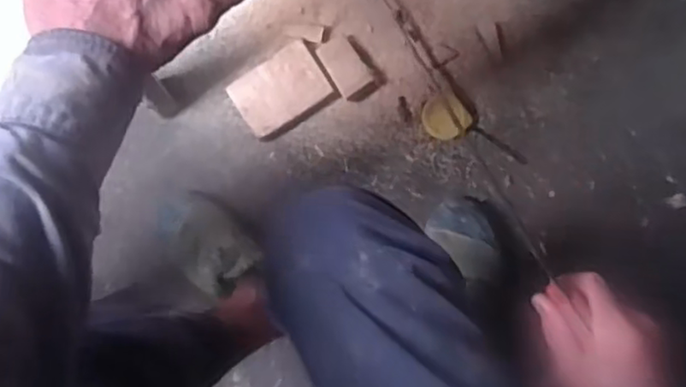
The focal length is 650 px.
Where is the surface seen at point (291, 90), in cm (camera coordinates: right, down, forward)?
(-6.8, -13.5, 85.2)

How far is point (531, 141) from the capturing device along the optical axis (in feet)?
2.75

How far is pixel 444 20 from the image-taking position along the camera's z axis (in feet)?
2.77

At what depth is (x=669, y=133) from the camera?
81.0 cm

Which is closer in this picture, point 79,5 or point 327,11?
point 79,5

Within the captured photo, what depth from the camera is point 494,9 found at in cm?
83.9

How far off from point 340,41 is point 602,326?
530 millimetres

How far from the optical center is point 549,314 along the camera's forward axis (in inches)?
18.49

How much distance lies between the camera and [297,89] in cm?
85.1

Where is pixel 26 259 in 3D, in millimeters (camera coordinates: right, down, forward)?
(-141, 30, 290)

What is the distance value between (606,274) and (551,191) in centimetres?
12.6

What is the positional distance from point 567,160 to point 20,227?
27.29 inches

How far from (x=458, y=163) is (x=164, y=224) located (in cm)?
41.3

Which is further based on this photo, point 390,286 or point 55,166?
point 390,286

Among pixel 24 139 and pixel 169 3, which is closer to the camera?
pixel 24 139

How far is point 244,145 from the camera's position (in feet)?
2.93

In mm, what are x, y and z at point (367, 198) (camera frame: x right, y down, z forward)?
(16, 3, 439)

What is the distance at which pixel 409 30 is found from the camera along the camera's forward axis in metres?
0.85

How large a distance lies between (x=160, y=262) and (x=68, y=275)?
62.0 centimetres

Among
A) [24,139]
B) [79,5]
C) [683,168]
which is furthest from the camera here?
[683,168]

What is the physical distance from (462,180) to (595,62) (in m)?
0.23

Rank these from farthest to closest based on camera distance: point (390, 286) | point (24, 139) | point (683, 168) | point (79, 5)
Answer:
point (683, 168)
point (390, 286)
point (79, 5)
point (24, 139)

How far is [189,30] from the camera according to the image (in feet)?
1.21
